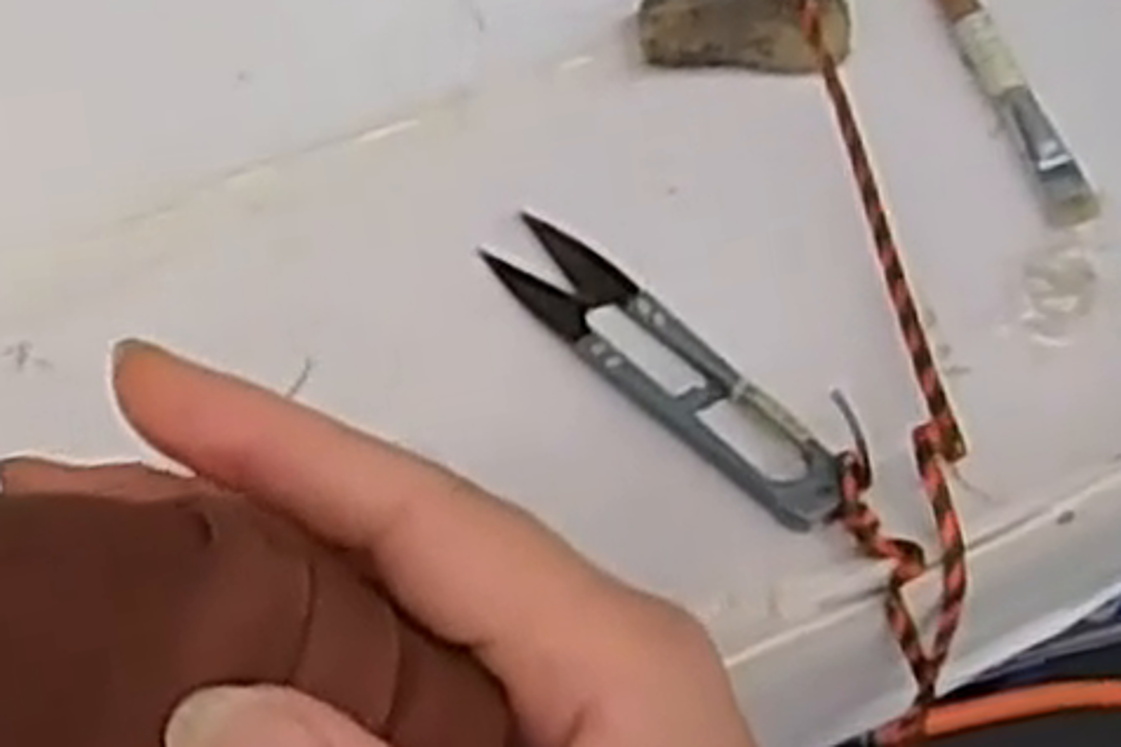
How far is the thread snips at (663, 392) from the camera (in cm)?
41.6
